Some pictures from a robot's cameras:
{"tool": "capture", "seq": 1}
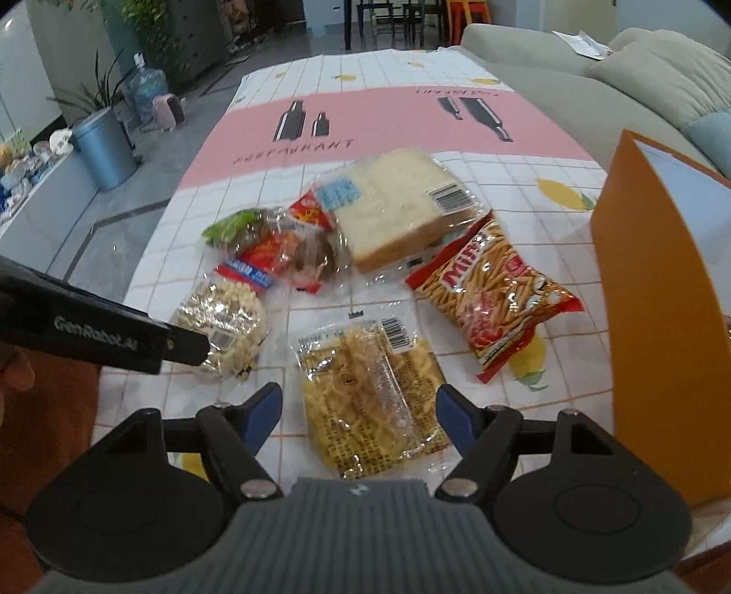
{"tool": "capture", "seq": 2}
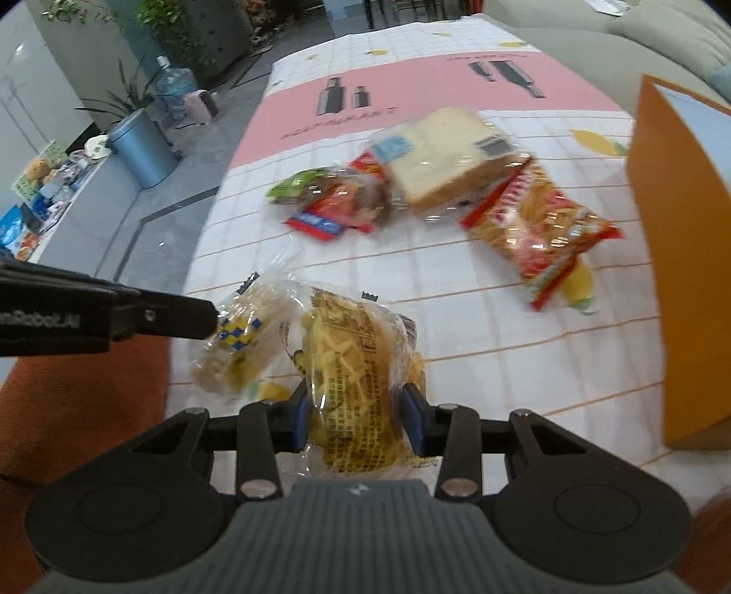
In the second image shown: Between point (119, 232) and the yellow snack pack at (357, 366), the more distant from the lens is point (119, 232).
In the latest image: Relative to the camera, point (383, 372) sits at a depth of thirteen centimetres.
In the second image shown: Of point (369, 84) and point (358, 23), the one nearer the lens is point (369, 84).
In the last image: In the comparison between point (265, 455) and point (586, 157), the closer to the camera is point (265, 455).
